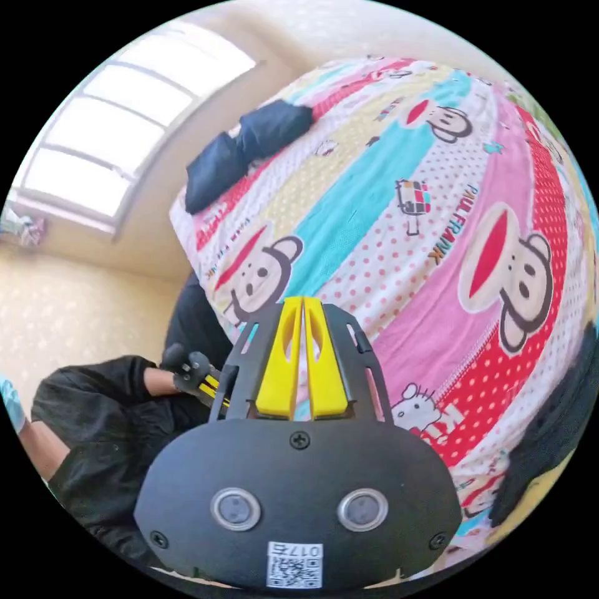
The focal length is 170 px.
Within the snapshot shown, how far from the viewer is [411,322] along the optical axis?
0.636 ft

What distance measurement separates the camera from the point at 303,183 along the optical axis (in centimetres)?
31.3

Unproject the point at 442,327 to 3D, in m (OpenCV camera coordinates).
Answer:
(0.175, 0.026, 0.172)

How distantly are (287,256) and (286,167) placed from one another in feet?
0.866

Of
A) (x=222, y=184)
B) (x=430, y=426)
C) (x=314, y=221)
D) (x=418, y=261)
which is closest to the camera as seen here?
(x=430, y=426)

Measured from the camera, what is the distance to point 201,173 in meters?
0.596

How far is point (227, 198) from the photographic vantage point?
1.518 ft

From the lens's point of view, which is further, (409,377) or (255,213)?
(255,213)

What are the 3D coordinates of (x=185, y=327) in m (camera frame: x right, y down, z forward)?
(-0.345, 0.064, 0.463)

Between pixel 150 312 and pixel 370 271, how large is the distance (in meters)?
1.633

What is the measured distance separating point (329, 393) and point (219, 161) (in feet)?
2.837

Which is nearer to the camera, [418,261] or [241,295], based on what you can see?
[418,261]

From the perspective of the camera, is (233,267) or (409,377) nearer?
(409,377)

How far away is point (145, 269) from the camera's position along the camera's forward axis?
4.117 feet

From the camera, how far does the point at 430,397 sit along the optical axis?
157 mm

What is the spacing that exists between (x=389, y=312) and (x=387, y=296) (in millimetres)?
22

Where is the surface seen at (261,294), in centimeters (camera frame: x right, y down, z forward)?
(-6.7, -2.0, 30.4)

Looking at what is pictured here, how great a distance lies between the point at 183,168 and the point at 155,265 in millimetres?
916

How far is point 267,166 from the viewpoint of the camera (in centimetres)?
39.6

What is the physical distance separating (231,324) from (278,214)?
242 mm

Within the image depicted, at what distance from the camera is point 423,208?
0.204m

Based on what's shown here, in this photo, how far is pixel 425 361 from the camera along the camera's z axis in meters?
0.173

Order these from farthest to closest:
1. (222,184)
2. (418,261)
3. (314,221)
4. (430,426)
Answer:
(222,184)
(314,221)
(418,261)
(430,426)
